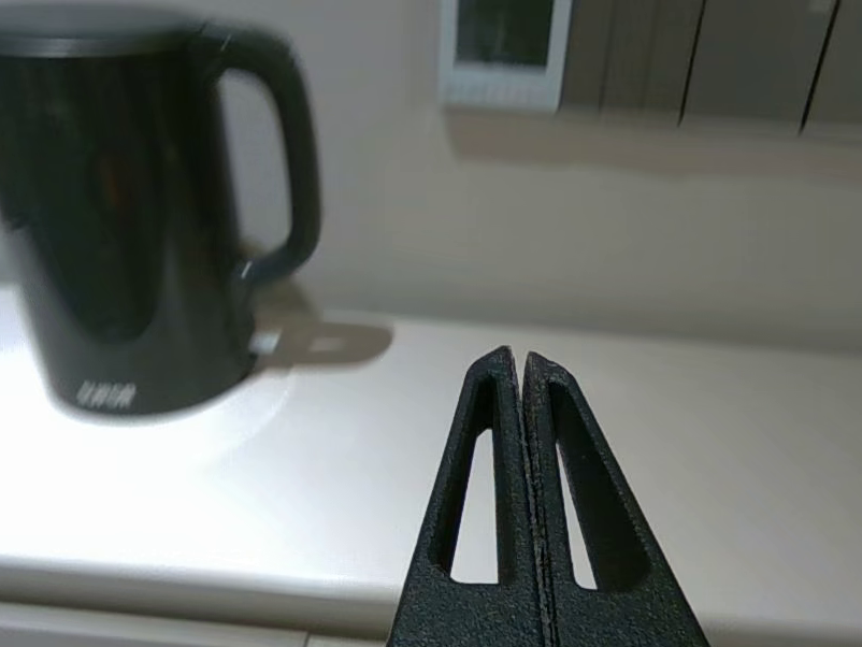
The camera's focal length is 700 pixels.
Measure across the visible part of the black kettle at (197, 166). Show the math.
True size ≈ 18.3 cm
Endpoints: (3, 229), (313, 129)
Apparent size = √((313 - 3)² + (229 - 129)²) = 326 px
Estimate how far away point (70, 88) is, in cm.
34.0
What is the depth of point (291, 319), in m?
0.570
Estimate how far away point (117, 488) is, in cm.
40.6
